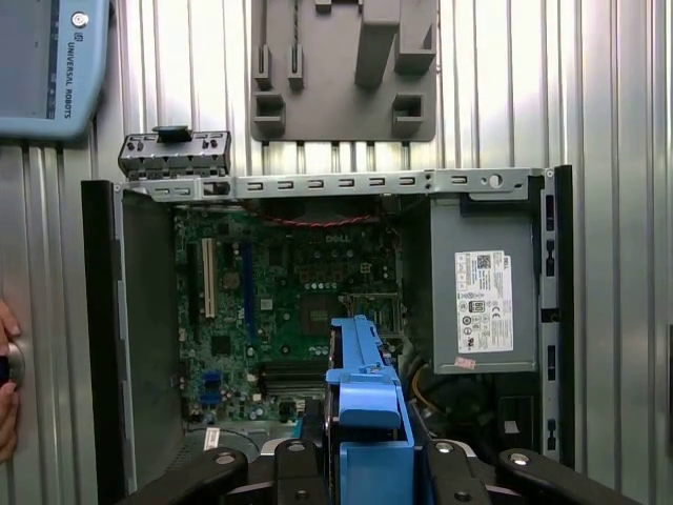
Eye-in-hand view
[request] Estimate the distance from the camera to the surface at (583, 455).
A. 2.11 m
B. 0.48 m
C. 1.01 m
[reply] B. 0.48 m
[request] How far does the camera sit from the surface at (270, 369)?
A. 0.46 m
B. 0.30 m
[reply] A. 0.46 m
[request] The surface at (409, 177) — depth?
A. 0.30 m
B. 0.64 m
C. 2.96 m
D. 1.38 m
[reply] A. 0.30 m
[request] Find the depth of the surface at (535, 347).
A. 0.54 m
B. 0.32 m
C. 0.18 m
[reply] B. 0.32 m
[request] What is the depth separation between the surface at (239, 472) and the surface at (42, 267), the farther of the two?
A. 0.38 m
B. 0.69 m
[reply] A. 0.38 m
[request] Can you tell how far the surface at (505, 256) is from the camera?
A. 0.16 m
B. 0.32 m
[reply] B. 0.32 m
